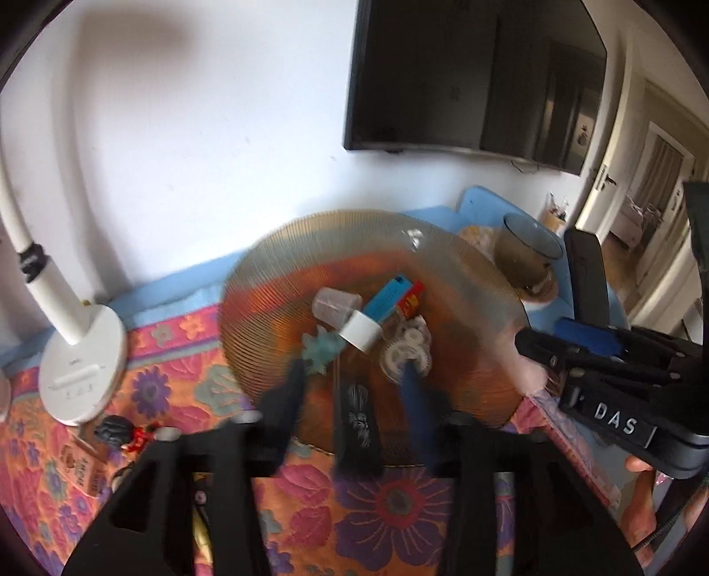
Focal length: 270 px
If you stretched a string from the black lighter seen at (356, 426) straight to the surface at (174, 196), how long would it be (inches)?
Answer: 12.3 in.
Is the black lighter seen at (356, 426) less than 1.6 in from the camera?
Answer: No.
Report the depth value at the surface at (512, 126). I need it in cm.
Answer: 32.0 cm.
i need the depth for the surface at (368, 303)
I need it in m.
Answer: 0.280 m.
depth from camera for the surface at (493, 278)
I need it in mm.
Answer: 257 mm.
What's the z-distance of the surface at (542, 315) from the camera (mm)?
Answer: 324 mm.
